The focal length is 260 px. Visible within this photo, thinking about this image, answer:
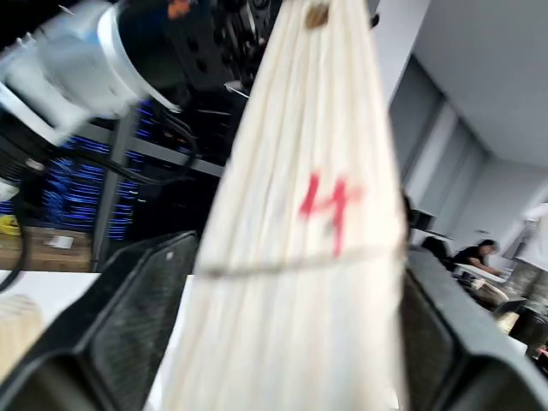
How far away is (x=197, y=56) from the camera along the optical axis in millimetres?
160

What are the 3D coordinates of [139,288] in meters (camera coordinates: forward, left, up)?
(0.064, 0.033, -0.017)

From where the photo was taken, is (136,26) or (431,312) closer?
(431,312)

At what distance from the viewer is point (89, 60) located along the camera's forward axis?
0.171m

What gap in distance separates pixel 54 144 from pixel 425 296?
10.22 inches

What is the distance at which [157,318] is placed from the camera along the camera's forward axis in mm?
70

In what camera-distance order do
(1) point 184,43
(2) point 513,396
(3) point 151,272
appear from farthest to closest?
(1) point 184,43
(3) point 151,272
(2) point 513,396

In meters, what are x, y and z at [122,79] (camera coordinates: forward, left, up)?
(0.177, 0.103, 0.096)

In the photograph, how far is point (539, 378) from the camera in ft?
0.153

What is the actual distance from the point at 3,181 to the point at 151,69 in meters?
0.145

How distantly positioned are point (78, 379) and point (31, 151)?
0.720ft

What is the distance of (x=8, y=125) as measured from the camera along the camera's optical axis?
0.181m

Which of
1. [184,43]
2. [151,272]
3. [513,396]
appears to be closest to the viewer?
[513,396]

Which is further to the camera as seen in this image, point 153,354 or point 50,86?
point 50,86

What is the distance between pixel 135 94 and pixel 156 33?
0.148ft

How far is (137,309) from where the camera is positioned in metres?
0.062

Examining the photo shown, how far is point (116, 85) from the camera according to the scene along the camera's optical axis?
18.0 centimetres

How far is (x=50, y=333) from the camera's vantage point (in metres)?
0.052

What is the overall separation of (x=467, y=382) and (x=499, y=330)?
0.54 inches

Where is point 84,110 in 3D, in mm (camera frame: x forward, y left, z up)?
(199, 145, 84)

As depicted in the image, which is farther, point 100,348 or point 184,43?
point 184,43

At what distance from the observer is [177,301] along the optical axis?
3.34 inches
